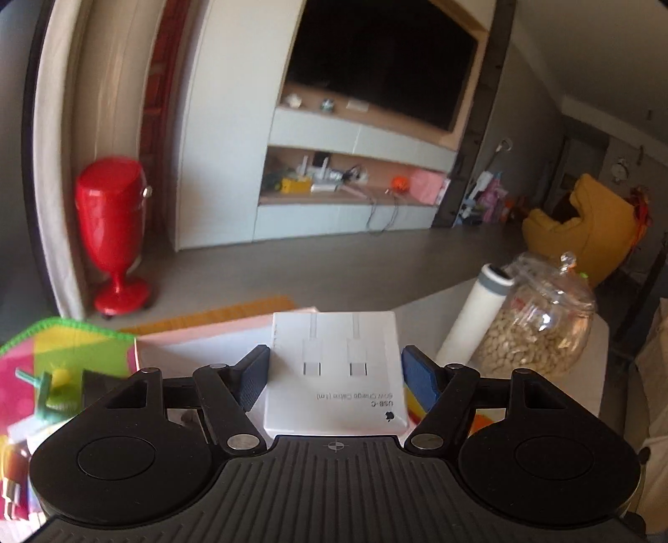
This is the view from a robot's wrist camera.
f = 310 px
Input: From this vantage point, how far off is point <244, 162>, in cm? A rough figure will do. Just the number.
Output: 141
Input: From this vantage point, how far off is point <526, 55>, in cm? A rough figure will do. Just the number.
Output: 243
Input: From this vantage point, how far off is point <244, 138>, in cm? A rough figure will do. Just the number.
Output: 134
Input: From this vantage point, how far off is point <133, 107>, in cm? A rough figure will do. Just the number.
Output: 87
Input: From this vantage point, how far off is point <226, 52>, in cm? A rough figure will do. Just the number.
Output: 105
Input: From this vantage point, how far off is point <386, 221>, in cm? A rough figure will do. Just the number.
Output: 227
